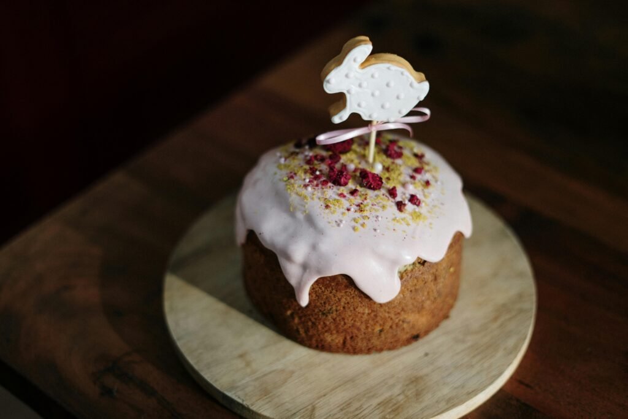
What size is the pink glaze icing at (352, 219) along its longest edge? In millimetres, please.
135 mm
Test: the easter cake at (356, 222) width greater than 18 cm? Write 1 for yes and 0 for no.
0
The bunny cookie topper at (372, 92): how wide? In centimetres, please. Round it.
6 cm
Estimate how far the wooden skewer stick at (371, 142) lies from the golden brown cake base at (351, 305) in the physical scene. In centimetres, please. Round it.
10 cm
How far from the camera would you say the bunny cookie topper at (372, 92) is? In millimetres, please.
597 mm
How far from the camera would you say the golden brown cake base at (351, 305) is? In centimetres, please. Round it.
61 cm
